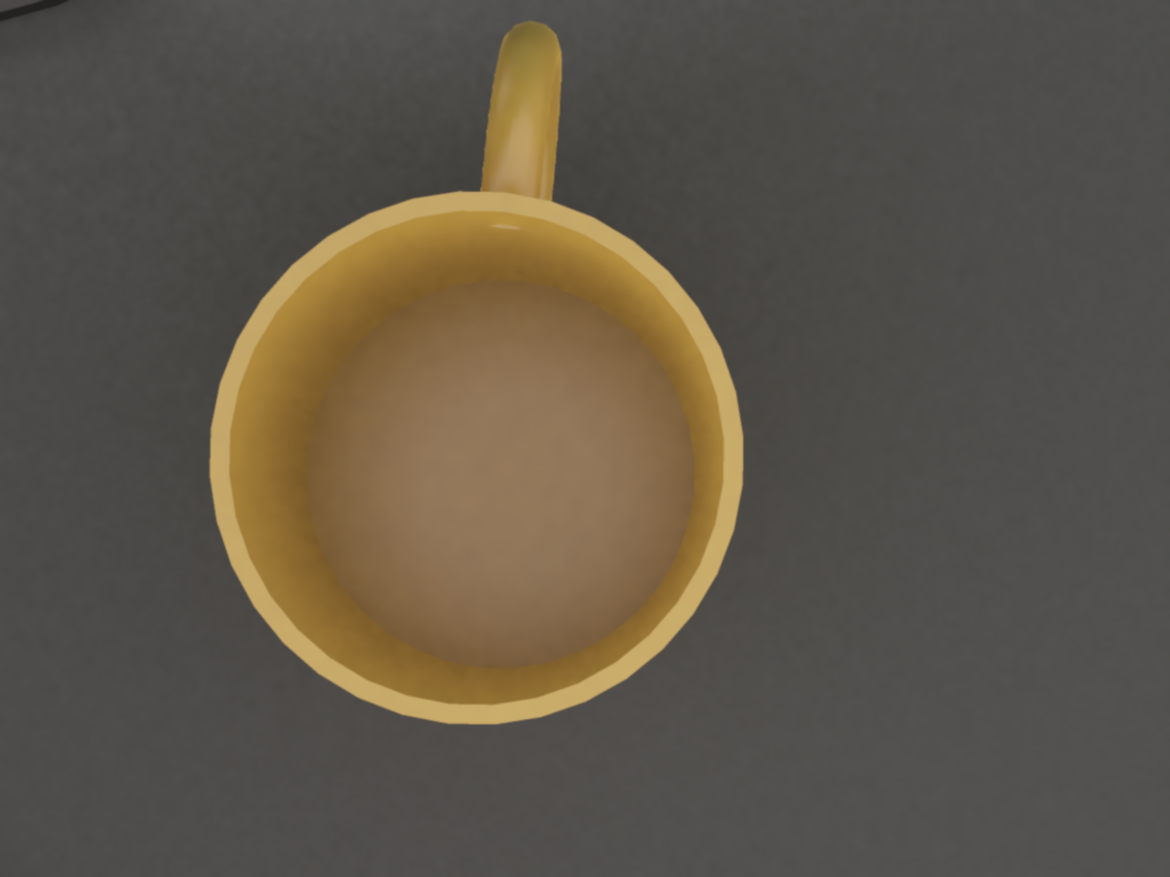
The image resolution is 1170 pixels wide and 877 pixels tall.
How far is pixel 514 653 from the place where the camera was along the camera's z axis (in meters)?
0.434

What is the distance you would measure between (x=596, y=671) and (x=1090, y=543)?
13.8cm

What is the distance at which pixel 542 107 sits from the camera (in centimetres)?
35.9

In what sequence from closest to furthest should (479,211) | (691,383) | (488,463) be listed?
(479,211)
(691,383)
(488,463)

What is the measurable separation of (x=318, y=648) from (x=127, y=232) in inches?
5.34

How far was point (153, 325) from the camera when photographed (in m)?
0.441

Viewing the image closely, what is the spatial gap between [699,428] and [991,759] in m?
0.096

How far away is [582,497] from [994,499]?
83 mm

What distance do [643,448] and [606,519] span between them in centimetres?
1.6

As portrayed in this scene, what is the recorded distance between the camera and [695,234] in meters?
0.442

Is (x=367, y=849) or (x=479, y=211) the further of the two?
(x=367, y=849)

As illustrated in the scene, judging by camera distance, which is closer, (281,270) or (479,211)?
(479,211)

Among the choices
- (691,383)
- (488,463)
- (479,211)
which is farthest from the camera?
(488,463)

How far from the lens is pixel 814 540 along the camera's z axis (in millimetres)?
439

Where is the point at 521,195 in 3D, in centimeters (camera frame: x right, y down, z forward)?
(-1.0, -4.0, 35.7)

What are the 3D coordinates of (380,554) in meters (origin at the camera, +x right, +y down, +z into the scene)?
(-0.041, 0.023, 0.435)

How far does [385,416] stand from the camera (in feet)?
1.431

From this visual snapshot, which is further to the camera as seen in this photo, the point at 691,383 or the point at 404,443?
the point at 404,443

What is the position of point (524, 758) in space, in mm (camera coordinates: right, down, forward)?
(-12, 64, 437)

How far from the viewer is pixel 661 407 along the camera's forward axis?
0.436 metres

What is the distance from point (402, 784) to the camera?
43.7 centimetres

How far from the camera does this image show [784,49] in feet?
1.455

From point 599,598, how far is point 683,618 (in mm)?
95
